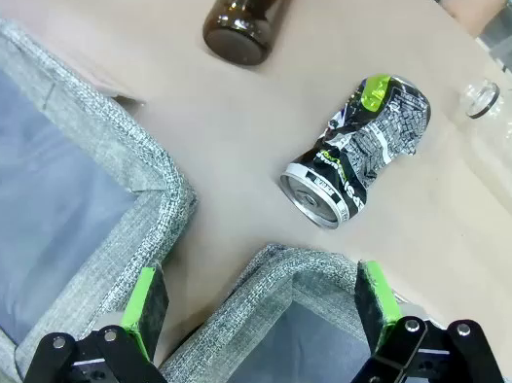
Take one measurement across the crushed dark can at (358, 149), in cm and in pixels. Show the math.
Actual size ≈ 5.5 cm
Opposite edges: (328, 123), (381, 169)
Size in pixels = √((381 - 328)² + (169 - 123)²) = 70 px
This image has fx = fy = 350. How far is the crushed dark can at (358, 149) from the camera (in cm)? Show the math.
Depth = focal length · actual size / size in pixels = 350 · 5.5 / 70 = 27.5 cm
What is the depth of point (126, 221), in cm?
24.1
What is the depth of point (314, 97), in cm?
28.6
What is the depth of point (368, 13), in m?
0.308
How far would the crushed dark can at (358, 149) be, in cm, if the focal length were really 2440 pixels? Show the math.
Depth = focal length · actual size / size in pixels = 2440 · 5.5 / 70 = 191.7 cm
